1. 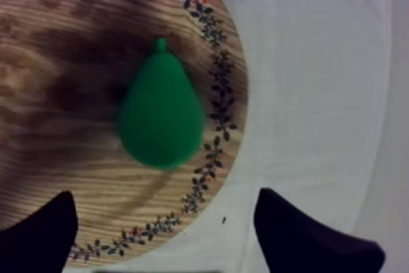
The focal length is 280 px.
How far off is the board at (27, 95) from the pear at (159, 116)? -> 10.9 cm
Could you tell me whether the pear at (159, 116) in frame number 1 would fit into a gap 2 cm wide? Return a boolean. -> false
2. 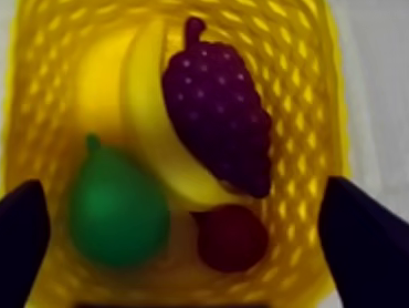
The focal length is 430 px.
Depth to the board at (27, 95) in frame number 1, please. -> 19.6 cm
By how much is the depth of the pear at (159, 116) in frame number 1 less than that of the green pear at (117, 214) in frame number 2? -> 5.6 cm
